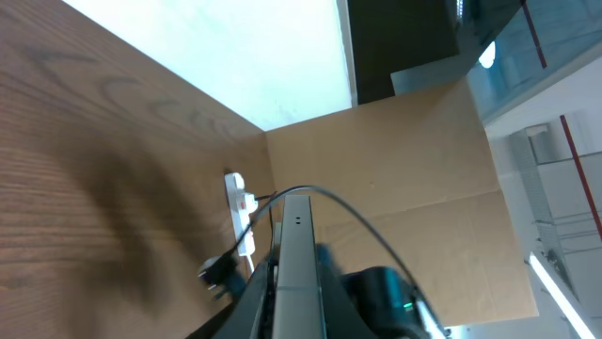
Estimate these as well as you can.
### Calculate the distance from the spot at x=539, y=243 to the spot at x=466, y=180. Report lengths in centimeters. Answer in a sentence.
As the crow flies, the spot at x=539, y=243 to the spot at x=466, y=180 is 265.7 cm.

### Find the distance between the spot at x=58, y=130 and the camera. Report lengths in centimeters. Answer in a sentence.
Seen from the camera, the spot at x=58, y=130 lies at a depth of 35.9 cm.

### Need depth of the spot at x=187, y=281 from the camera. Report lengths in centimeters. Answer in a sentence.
Seen from the camera, the spot at x=187, y=281 lies at a depth of 53.4 cm.

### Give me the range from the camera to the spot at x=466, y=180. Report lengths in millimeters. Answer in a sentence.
The z-distance from the camera to the spot at x=466, y=180 is 1025 mm.

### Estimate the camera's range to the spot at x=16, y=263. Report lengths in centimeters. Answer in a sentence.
Measured from the camera, the spot at x=16, y=263 is 28.7 cm away.

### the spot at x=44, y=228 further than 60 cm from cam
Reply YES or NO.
NO

